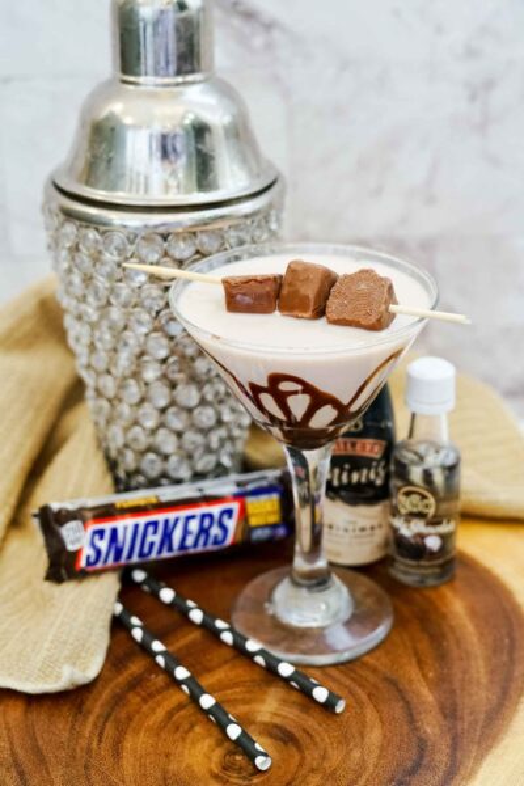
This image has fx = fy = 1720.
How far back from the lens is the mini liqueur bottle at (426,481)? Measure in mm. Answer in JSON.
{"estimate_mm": 771}

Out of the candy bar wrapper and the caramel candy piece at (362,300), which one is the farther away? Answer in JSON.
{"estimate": "candy bar wrapper"}

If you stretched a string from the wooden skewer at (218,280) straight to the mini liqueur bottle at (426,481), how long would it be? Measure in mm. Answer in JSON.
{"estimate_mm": 141}

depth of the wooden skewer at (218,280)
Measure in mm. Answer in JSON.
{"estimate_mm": 706}

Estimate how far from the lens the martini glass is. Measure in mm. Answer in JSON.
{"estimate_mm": 720}

